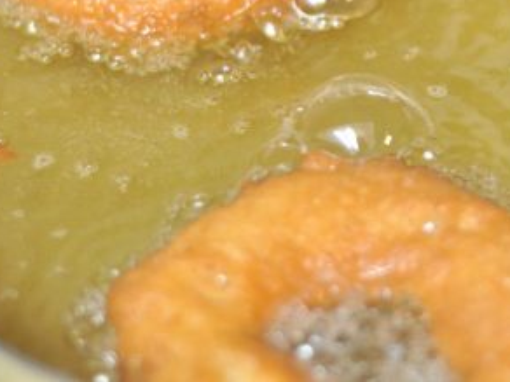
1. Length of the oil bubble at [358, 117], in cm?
approx. 2.9 cm
